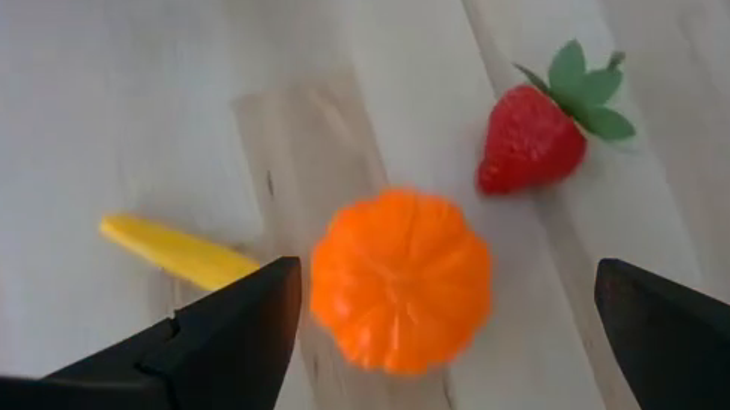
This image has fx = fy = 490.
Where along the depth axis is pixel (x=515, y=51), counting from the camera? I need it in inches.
6.5 in.
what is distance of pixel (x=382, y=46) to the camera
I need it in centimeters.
16.8 cm.
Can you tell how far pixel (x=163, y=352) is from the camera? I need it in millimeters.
66 mm.
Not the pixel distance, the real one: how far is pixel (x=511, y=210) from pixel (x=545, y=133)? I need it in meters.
0.033 m.
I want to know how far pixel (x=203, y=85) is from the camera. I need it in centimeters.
17.0 cm.
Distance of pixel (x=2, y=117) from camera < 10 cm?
No.
